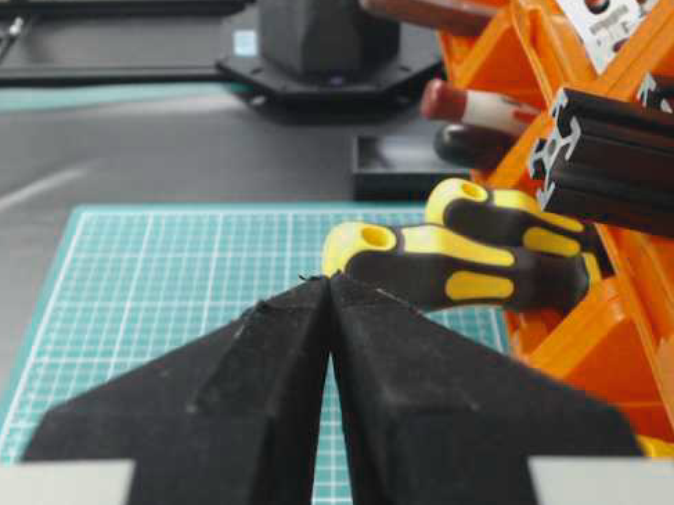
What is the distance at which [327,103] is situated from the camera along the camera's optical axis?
705 millimetres

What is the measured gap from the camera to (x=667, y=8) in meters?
0.209

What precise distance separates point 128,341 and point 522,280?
0.907 ft

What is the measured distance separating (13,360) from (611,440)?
0.469 meters

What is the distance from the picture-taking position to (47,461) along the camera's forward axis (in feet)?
0.230

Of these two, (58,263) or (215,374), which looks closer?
(215,374)

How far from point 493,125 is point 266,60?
1.279 feet

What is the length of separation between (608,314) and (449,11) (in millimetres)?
246

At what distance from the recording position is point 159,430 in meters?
0.074

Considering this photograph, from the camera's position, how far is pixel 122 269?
553 millimetres

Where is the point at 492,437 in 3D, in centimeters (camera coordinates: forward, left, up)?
(7.3, -1.3, -1.5)

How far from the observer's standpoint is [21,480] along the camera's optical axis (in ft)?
0.223

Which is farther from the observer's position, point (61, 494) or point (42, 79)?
point (42, 79)

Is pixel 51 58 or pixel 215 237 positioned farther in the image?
pixel 51 58

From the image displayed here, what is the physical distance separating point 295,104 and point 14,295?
276 mm

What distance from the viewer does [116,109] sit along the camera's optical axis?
2.303 ft

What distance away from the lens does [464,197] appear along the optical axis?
0.313 metres

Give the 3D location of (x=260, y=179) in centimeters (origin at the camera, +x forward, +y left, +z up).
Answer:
(63.3, 5.4, 5.2)

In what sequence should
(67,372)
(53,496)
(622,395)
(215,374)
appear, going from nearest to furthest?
1. (53,496)
2. (215,374)
3. (622,395)
4. (67,372)

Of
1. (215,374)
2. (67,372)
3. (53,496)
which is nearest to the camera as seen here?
(53,496)

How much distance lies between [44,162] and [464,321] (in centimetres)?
32.7

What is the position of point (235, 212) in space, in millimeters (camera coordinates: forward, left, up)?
(600, 67, 27)

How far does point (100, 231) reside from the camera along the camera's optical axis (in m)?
0.583
